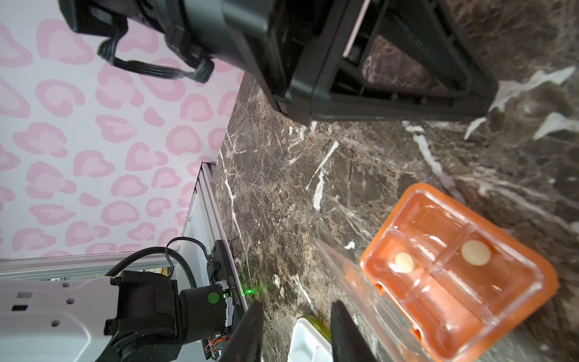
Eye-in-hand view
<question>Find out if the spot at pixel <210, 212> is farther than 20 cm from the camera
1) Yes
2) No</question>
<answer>1)</answer>
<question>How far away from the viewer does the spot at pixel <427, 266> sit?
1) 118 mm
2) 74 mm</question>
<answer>1)</answer>
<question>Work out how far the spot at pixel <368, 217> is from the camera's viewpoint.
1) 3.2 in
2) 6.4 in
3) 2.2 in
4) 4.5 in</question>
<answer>2)</answer>
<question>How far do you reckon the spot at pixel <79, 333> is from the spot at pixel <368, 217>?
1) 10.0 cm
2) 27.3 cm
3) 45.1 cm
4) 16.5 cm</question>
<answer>2)</answer>
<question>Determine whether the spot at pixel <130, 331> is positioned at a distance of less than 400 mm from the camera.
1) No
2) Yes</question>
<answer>2)</answer>
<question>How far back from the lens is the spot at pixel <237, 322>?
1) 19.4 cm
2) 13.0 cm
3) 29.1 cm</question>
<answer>3)</answer>
